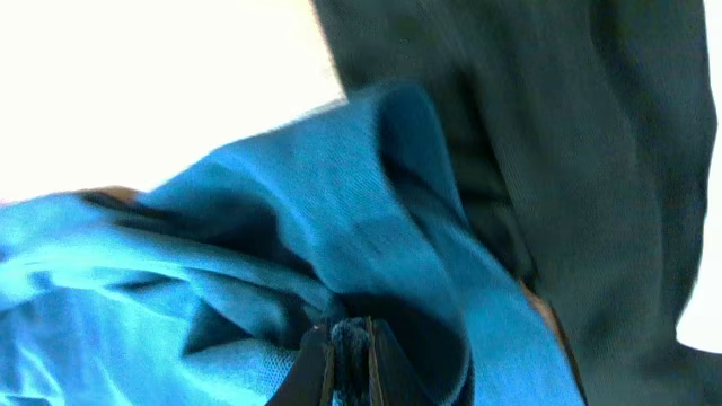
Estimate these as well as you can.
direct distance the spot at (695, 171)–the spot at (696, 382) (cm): 7
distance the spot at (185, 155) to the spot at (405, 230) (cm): 16
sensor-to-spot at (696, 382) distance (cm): 12
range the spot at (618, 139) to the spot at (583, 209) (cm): 2
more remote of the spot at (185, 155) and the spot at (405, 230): spot at (185, 155)
